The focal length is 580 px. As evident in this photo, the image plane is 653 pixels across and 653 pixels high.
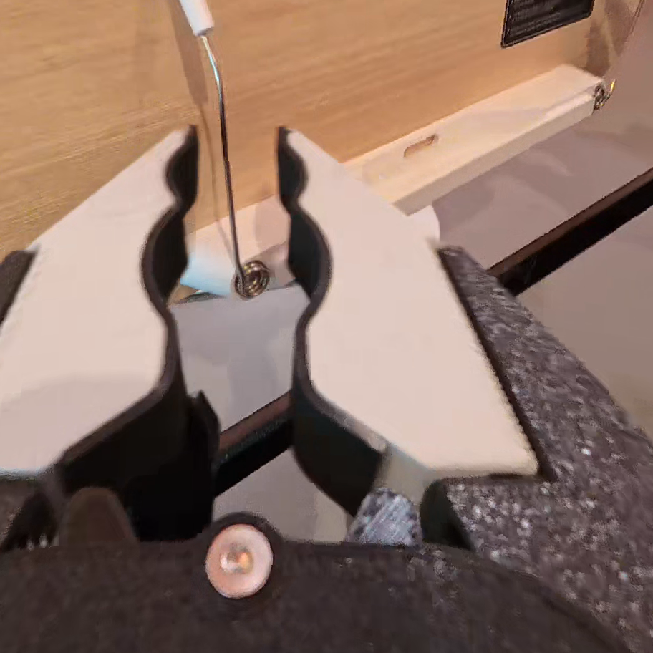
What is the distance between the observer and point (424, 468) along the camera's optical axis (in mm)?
71

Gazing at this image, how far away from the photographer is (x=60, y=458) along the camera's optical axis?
6.5 cm

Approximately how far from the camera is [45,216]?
136 millimetres

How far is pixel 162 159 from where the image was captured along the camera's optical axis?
0.11 meters

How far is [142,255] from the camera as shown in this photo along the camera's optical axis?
0.09 meters

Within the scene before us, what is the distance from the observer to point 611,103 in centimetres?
45.6

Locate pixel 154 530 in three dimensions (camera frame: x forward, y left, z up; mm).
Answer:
(244, 70, -76)

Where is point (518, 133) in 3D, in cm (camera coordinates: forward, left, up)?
(22.6, -7.3, 7.7)

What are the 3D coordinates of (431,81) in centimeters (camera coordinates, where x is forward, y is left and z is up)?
(20.8, -3.9, 9.3)

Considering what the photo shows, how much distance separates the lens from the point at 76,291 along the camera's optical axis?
0.270 feet

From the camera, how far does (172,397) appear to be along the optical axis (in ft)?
0.24

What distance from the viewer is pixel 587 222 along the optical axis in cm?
40.2
